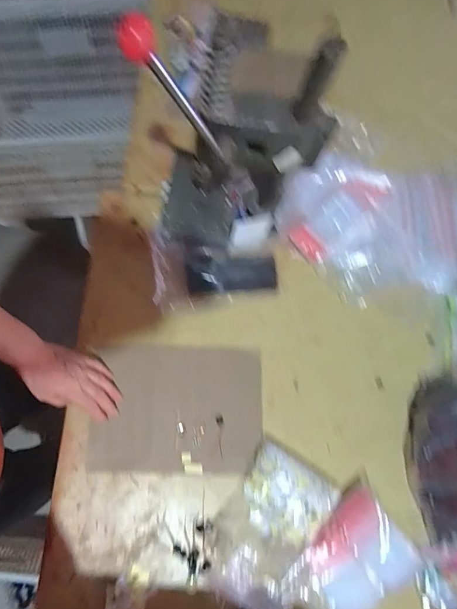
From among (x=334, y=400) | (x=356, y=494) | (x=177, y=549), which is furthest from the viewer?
(x=334, y=400)

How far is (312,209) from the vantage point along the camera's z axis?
2.158 ft

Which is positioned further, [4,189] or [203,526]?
[4,189]

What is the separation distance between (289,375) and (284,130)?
1.195 feet

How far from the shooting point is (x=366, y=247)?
658 mm

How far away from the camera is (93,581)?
0.43 metres

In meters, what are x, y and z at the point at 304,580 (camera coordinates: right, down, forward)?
(0.110, 0.399, 0.462)

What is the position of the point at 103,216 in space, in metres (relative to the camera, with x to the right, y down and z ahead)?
(-0.232, -0.157, 0.627)

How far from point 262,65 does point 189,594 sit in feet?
2.75

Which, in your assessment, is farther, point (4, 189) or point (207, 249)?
point (4, 189)

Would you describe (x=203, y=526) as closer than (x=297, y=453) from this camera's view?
Yes

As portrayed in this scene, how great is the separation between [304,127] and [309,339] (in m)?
0.32

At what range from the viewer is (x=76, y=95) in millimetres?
1183

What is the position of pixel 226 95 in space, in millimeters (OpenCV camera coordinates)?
(-9, -243, 450)

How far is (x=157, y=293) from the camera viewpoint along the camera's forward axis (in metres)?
0.60

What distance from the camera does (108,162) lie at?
901mm

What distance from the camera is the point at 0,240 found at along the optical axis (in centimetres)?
137.1

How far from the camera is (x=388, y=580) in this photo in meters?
0.47

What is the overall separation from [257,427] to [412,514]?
0.26 m

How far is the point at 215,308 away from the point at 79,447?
32.6 centimetres

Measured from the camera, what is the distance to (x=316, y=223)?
0.66m

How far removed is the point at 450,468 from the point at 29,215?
1.18 m

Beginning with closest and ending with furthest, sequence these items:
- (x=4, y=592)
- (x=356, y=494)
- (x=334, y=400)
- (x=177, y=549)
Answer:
1. (x=177, y=549)
2. (x=356, y=494)
3. (x=334, y=400)
4. (x=4, y=592)
